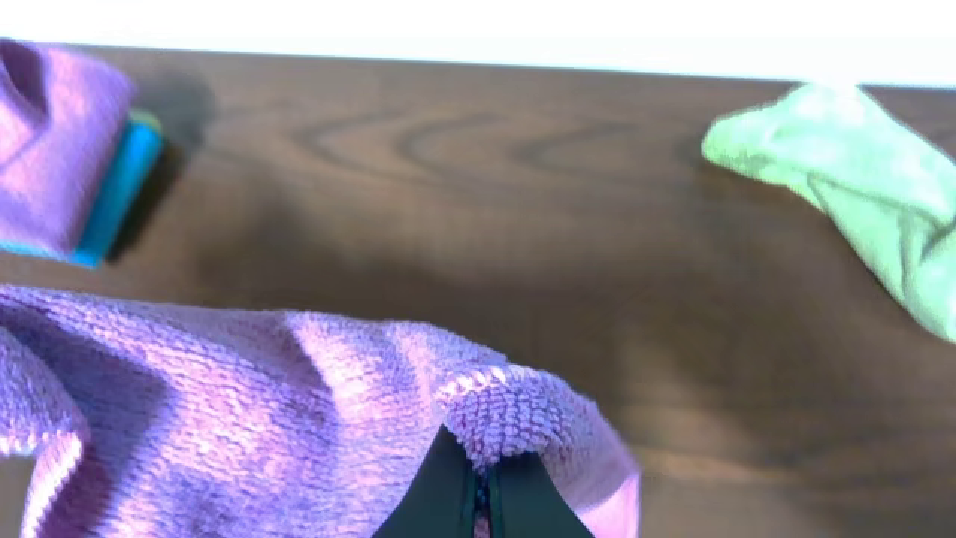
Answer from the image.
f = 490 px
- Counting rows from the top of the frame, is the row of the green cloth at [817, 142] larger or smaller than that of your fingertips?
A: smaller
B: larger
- A: smaller
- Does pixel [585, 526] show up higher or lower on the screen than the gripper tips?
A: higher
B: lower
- B: lower
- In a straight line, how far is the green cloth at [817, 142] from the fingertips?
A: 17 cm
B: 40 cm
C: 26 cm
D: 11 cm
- B: 40 cm
